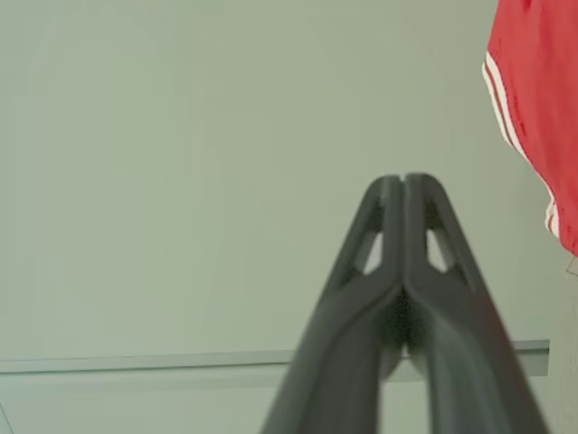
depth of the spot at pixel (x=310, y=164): 79 cm
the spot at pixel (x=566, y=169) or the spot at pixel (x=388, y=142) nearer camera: the spot at pixel (x=566, y=169)
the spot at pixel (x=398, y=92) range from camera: 72 cm
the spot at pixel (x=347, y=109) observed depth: 75 cm
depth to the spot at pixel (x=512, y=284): 85 cm
